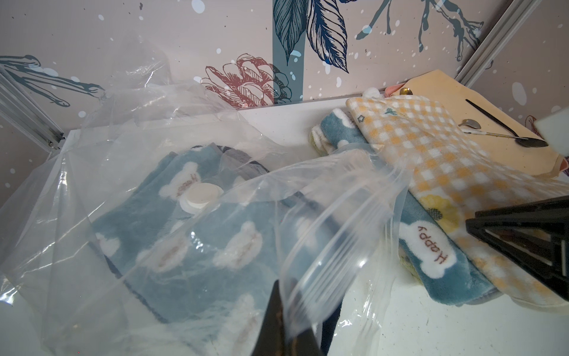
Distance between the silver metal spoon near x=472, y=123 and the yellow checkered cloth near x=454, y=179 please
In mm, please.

about 422 mm

